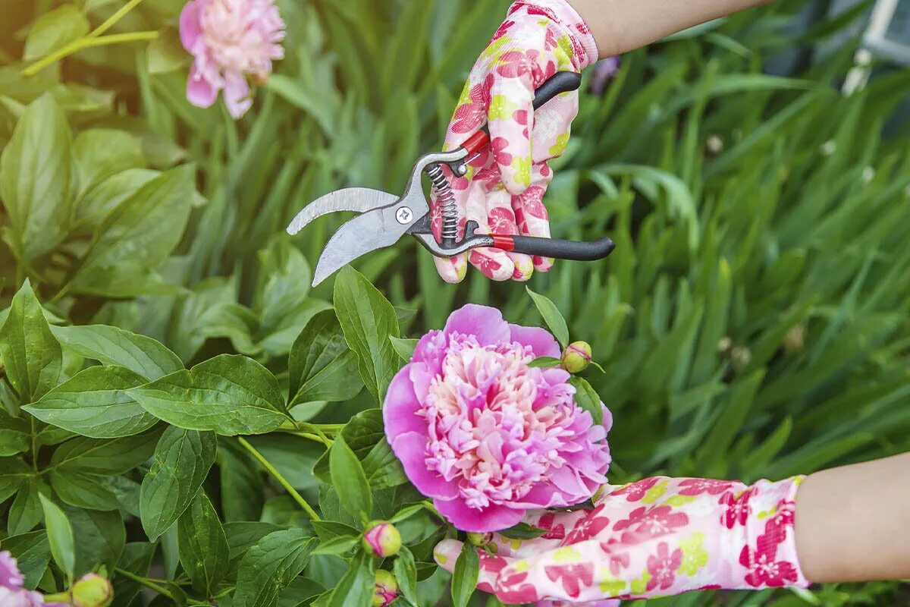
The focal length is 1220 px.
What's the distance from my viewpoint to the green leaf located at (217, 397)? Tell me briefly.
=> 27.8 in.
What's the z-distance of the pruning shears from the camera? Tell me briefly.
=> The pruning shears sits about 33.2 in away.
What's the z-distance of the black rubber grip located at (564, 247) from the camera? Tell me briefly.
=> Close to 34.6 in.
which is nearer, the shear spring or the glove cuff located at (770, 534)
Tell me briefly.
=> The closer one is the glove cuff.
